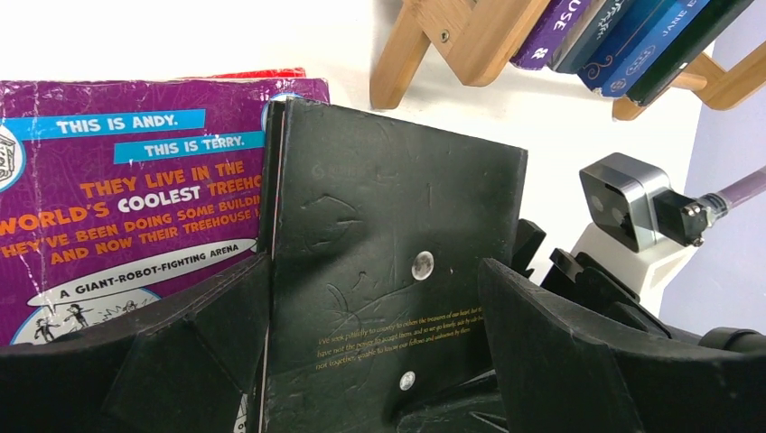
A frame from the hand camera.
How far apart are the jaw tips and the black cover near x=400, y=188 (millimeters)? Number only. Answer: 35
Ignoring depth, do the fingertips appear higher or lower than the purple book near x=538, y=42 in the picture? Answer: lower
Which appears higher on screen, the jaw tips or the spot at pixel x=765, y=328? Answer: the jaw tips
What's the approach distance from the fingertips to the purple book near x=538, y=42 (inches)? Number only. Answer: 4.6
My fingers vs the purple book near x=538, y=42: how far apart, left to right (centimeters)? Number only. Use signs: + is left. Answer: -8.1
